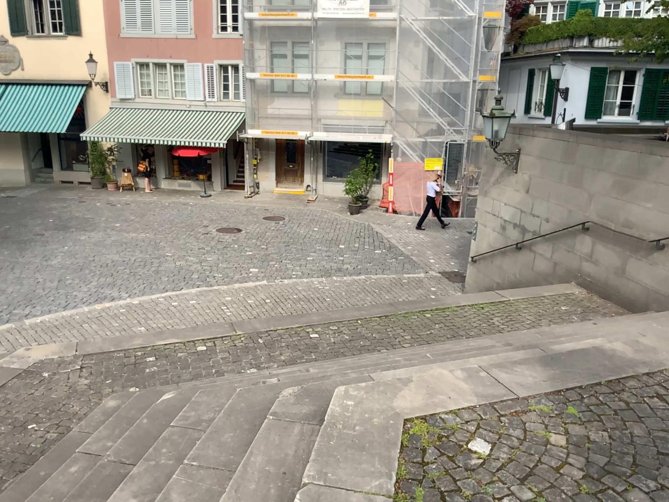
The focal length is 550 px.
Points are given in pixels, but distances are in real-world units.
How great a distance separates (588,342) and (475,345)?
0.67 meters

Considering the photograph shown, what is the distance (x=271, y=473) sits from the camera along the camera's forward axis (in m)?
2.31

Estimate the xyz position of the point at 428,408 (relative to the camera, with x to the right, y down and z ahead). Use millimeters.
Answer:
(466, 733, 2578)

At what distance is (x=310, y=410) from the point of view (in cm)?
274

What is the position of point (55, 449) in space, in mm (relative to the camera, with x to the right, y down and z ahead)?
(-1835, 1328, 3688)

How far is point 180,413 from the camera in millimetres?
3309

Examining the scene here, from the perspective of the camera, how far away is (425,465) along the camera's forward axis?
2186 millimetres

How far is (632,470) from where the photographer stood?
220 centimetres

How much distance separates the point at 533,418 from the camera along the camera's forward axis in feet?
8.34

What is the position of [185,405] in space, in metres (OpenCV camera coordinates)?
(-0.89, 0.95, 3.40)

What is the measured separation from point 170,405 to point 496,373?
2024mm

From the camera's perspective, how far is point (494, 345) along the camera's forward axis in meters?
3.44

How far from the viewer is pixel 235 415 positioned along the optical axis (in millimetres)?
2992

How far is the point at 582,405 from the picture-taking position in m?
2.65

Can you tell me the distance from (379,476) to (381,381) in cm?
73
